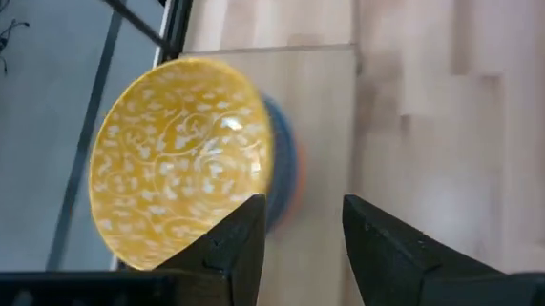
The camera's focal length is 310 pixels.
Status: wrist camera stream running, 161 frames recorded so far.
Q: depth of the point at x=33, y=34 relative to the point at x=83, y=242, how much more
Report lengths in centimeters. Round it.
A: ~43 cm
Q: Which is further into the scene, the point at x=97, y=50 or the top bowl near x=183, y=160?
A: The point at x=97, y=50
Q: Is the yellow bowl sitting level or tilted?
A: Tilted
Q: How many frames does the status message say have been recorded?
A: It says 161 frames have been recorded.
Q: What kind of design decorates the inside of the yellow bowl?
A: It has a white pattern of curling vines and leaves.
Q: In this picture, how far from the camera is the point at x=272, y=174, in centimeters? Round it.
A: ~15 cm
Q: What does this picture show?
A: A yellow patterned bowl is tilted beside blue and reddish round pieces on a pale wooden surface, with a black gripper's two fingers in the foreground.
